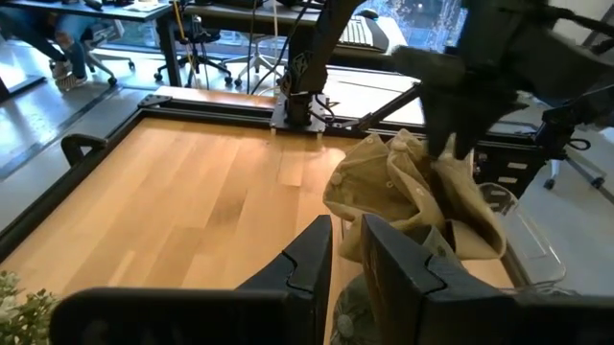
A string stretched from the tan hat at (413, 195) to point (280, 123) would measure 48.0 centimetres.
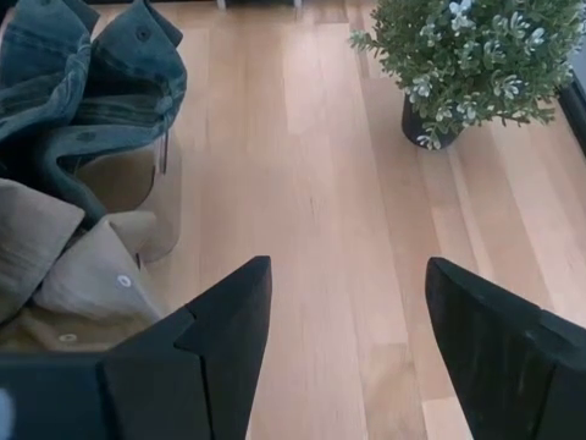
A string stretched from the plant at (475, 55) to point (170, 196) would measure 31.1 centimetres.
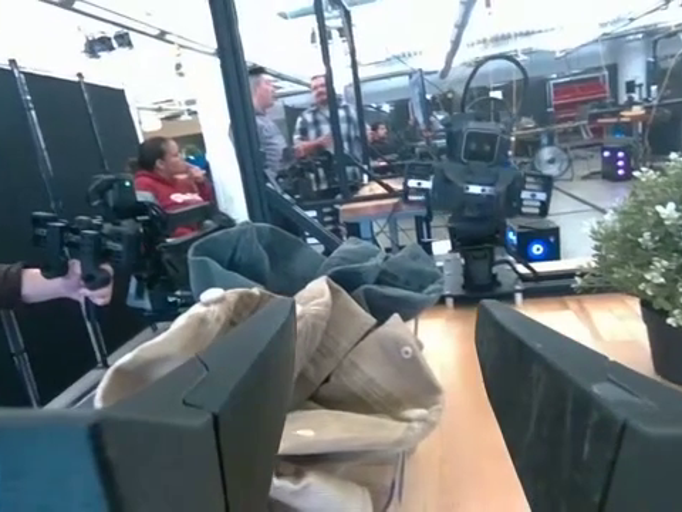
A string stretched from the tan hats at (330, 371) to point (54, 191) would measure 268.7 centimetres.
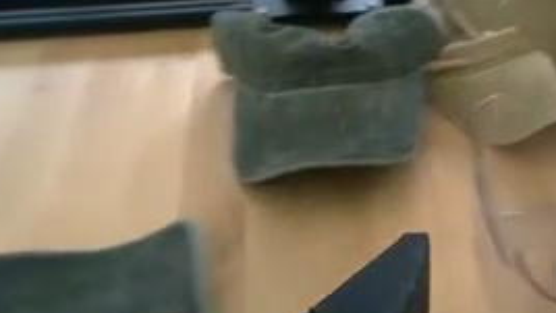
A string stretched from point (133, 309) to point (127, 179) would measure 13.8 centimetres.
